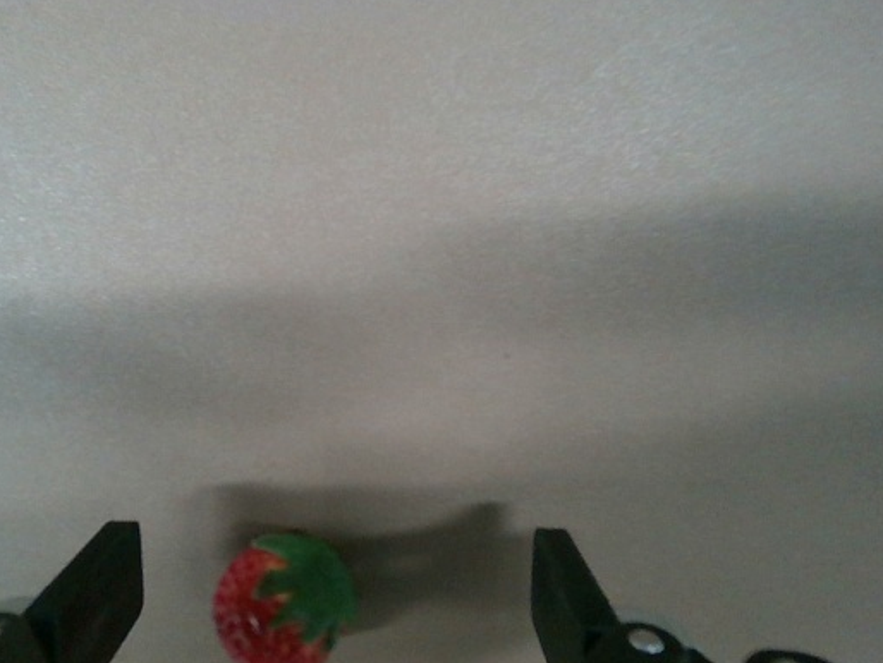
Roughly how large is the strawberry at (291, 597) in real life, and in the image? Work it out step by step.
Physical size ≈ 3.2 cm
Edges: (233, 656), (336, 553)
Size in the image = √((336 - 233)² + (656 - 553)²) = 146 px
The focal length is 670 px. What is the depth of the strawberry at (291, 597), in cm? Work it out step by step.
Depth = focal length × physical size / size in the image = 670 × 3.2 / 146 = 14.7 cm
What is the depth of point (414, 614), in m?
0.169
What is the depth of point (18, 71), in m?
0.157
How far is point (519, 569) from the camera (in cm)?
16.7
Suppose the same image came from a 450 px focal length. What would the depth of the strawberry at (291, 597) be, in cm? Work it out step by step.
Depth = focal length × physical size / size in the image = 450 × 3.2 / 146 = 9.9 cm
